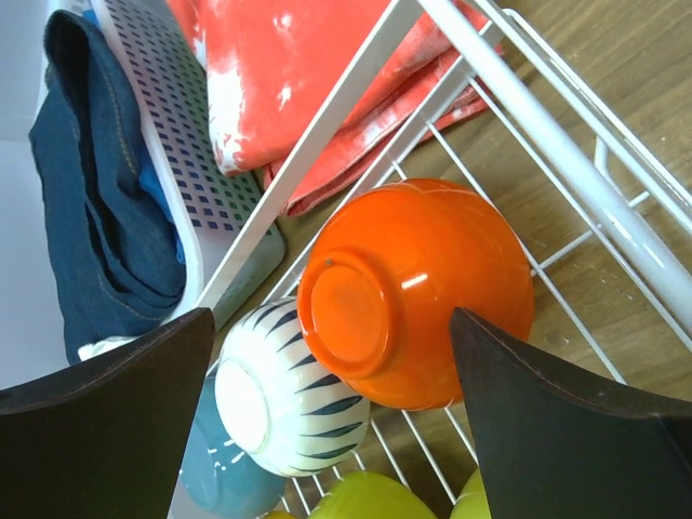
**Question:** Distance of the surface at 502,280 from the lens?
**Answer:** Around 163 millimeters.

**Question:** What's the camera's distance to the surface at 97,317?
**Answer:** The camera is 356 millimeters from the surface at 97,317.

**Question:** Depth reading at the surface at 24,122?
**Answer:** Looks like 491 millimeters.

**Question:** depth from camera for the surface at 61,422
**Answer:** Looks like 72 millimeters.

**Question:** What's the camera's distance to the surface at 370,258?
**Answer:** Estimated at 161 millimeters.

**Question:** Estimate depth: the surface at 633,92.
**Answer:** The depth is 181 millimeters.

